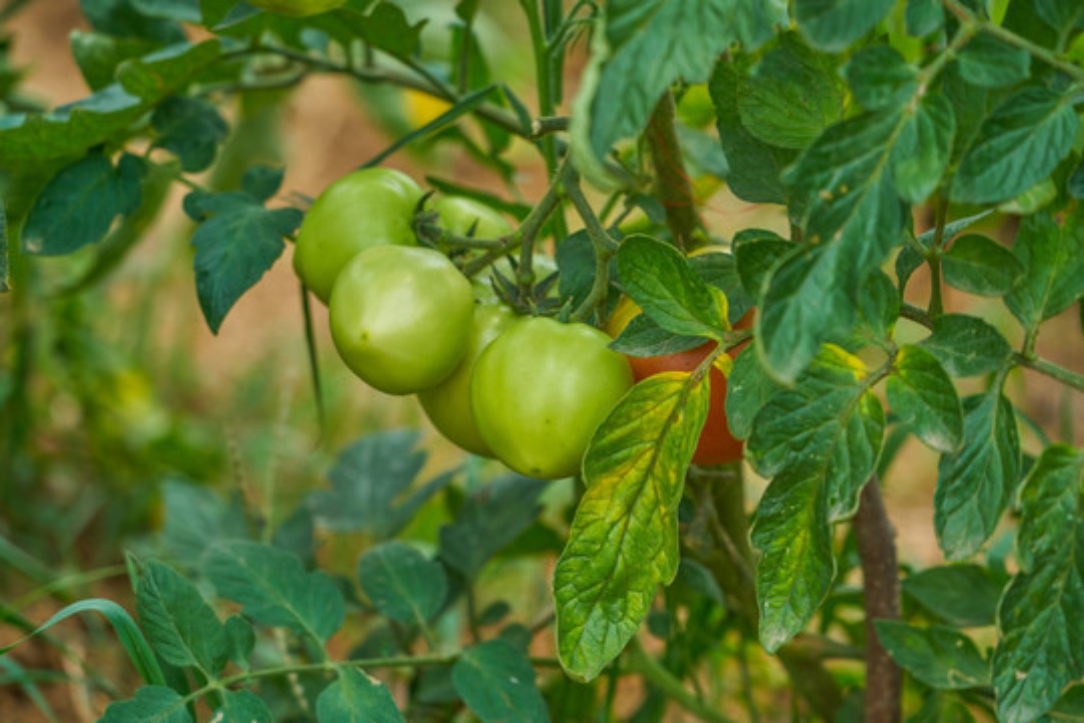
Please tell me how long the tomato cluster seen at (454, 330) is. I need it in cm. Return JSON.

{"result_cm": 14.7}

Please tell me how long the green leaf seen at (627, 521) is. I need it in cm. Return JSON.

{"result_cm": 12.2}

I need the width of the green tomato seen at (545, 394). I need it in cm. Return JSON.

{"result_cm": 6.4}

how far away is the tomato cluster seen at (454, 330) from the camera in this shot
I need it in cm. Return JSON.

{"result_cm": 74.5}

